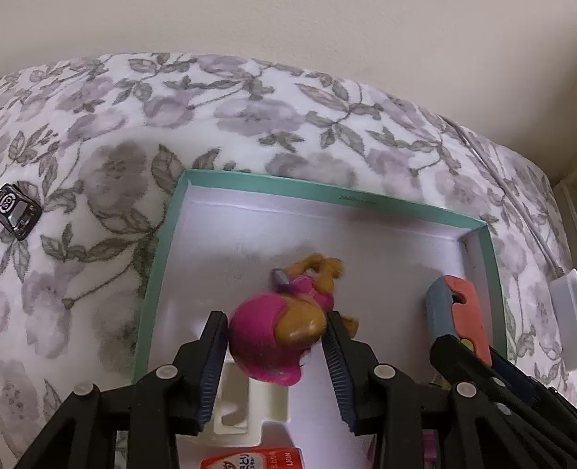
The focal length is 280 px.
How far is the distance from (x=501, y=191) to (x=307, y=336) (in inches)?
12.25

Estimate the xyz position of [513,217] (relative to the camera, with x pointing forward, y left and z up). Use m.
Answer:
(0.247, -0.257, 0.022)

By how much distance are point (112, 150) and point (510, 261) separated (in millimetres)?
381

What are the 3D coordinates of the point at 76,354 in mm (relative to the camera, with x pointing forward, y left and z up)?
(127, 131, -74)

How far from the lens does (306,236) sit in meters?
0.186

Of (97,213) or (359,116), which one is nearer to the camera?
(97,213)

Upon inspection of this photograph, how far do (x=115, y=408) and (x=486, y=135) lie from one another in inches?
19.07

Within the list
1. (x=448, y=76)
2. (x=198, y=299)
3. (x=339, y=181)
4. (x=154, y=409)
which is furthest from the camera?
(x=448, y=76)

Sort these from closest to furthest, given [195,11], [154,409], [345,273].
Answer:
[154,409]
[345,273]
[195,11]

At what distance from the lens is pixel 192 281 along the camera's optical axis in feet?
0.527

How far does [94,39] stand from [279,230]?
1.295 feet

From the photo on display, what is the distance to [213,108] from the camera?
0.768ft

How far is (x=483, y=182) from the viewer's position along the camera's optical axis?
259mm

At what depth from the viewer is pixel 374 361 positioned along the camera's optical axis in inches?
3.25

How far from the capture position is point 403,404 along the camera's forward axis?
61 millimetres

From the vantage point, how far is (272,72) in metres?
0.275

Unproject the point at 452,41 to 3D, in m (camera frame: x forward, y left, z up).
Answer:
(0.236, -0.197, 0.229)

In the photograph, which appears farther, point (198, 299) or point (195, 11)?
point (195, 11)

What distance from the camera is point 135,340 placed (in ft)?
0.462

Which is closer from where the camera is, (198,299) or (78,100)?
(198,299)

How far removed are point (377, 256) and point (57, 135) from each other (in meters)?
0.312

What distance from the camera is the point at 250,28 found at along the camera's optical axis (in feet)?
0.881

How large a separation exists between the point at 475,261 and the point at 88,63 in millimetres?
495
